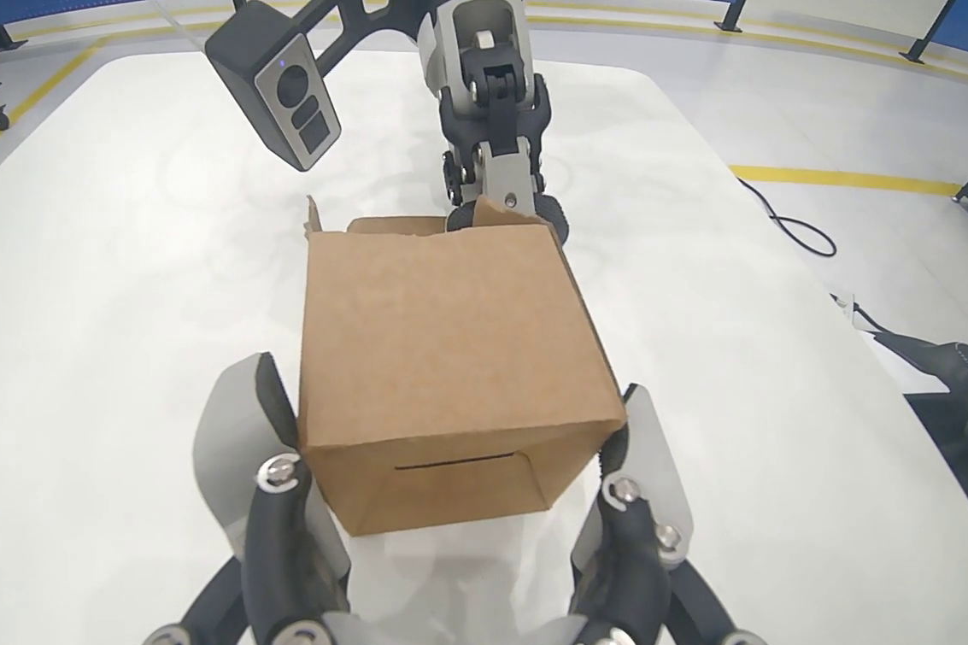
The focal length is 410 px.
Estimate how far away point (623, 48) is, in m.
2.108
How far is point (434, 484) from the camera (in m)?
0.123
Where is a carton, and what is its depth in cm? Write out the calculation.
Position in the image: (446, 350)
Endpoints: (300, 389), (605, 353)
Size in the image = sqrt((605 - 300)**2 + (389 - 353)**2) = 307 px
Physical size ~ 8.1 cm
Distance = focal length * physical size / size in the image = 410 * 8.1 / 307 = 10.8 cm
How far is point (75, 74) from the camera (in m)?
1.848
